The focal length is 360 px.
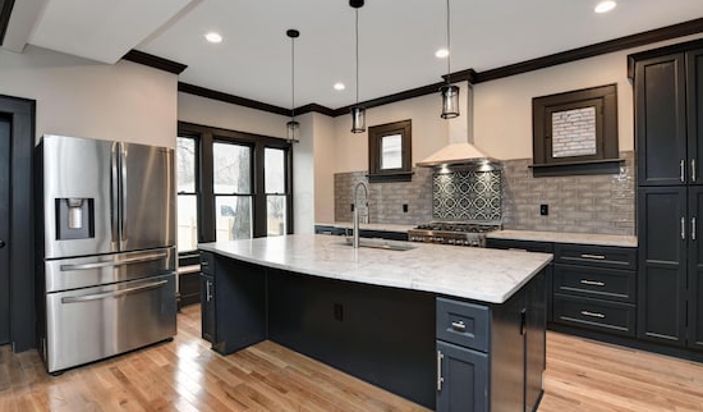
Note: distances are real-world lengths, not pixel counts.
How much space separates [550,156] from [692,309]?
179 cm

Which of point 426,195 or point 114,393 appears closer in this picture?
point 114,393

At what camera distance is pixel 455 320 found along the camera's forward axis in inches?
61.0

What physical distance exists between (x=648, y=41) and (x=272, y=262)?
385cm

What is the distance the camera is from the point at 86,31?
2.69 meters

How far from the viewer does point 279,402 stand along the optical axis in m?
2.26

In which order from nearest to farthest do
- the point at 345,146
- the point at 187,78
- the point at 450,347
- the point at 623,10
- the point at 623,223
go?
the point at 450,347, the point at 623,10, the point at 623,223, the point at 187,78, the point at 345,146

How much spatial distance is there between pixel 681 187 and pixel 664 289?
0.84 m

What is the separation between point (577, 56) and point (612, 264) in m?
2.10

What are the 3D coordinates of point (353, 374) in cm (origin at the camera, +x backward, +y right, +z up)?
(-253, 1, -119)

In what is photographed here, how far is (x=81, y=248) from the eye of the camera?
274cm

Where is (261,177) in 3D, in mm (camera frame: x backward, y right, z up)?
(-5449, -1382, 440)

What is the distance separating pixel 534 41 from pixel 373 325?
3071mm

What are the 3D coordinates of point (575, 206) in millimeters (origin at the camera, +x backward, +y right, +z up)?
(-3718, 2341, -7)

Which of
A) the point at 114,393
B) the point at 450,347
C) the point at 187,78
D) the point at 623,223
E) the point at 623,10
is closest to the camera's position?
the point at 450,347

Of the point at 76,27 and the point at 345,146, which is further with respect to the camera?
the point at 345,146

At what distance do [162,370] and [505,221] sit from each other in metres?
3.72

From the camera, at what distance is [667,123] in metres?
2.91

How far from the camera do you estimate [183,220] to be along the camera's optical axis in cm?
454

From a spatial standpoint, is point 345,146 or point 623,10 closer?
point 623,10

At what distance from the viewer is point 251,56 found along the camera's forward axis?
12.1 ft

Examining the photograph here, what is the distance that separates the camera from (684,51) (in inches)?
111

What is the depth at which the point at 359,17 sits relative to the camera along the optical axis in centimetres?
292
